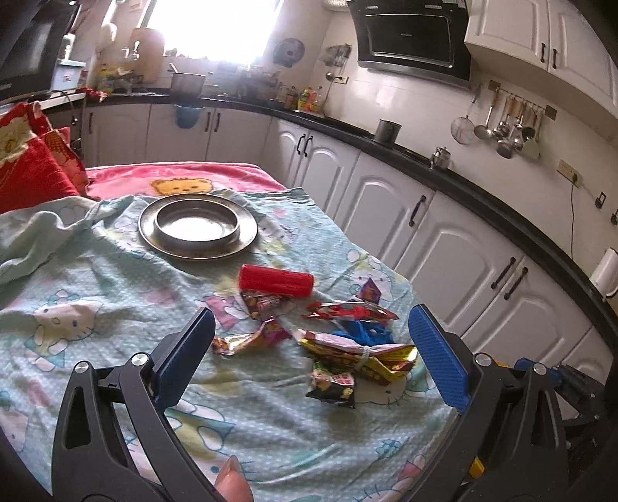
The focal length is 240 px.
1. What's the depth to the point at [327, 60]?
Its depth is about 1689mm.
2. I want the depth gap: how far behind the point at [507, 264] is the point at [355, 129]?
Roughly 708mm.
3. Next, the distance between the point at [236, 346] and the point at [439, 371].
Best guess: 184mm.
4. What's the distance to the point at [236, 346] from the camera position?
Its depth is about 205mm.
5. Not the pixel distance, the real one: how far is the point at [279, 93] from the point at [355, 129]?
~1010mm
6. Which is the more faraway one, the point at [506, 164] or the point at [279, 93]?
The point at [279, 93] lies farther out.
7. Tell me the distance between the camera and the point at [439, 371].
Around 75mm.
